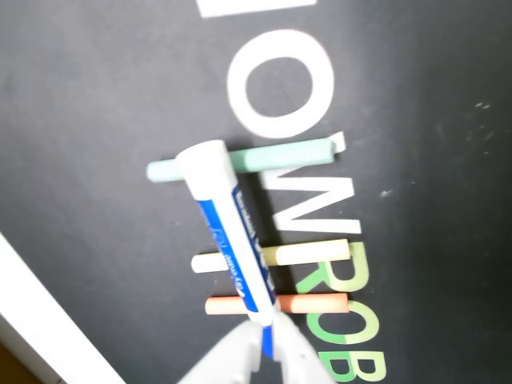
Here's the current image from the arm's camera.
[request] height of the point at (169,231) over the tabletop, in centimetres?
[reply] 0.0cm
